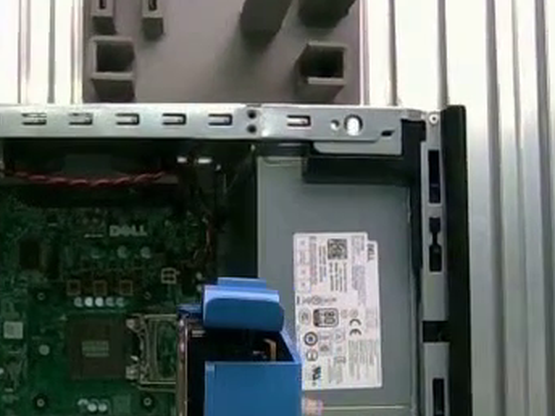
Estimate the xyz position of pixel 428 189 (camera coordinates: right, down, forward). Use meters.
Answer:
(0.073, -0.008, 0.327)

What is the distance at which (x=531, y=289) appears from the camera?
0.51 m

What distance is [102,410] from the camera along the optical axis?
0.42m

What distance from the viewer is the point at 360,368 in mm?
319

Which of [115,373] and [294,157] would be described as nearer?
[294,157]

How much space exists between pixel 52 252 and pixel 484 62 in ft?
1.17

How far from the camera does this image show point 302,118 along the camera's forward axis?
316 millimetres

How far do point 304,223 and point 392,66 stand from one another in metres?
0.23

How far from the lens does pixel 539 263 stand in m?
0.51

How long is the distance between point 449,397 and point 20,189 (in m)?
0.24

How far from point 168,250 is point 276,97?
14.1 centimetres

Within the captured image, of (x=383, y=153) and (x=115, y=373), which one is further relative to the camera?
(x=115, y=373)

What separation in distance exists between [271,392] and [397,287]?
21.3cm

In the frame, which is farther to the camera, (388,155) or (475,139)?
(475,139)

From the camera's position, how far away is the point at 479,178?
514 millimetres

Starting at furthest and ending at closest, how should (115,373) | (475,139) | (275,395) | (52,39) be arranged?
1. (475,139)
2. (52,39)
3. (115,373)
4. (275,395)

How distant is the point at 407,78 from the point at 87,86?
241mm

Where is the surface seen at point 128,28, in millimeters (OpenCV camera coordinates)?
(-110, -132, 473)

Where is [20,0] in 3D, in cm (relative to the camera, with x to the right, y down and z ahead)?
(-19.2, -15.5, 47.0)

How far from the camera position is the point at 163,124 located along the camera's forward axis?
303 mm

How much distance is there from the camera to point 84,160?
307 mm

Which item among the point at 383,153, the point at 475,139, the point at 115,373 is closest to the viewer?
the point at 383,153

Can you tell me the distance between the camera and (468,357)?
12.45 inches
